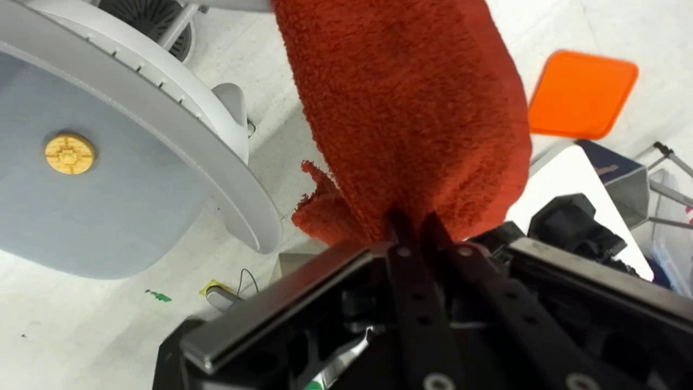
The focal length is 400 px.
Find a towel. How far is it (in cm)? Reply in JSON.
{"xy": [401, 108], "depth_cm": 17.1}
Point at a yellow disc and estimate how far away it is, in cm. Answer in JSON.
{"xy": [70, 154], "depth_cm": 69.5}
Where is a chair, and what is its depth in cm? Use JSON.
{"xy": [179, 124], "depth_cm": 31.2}
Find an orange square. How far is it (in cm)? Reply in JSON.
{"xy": [584, 95], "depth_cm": 138.9}
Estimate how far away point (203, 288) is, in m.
1.447
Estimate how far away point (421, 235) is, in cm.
14.9
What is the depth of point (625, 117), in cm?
149.0
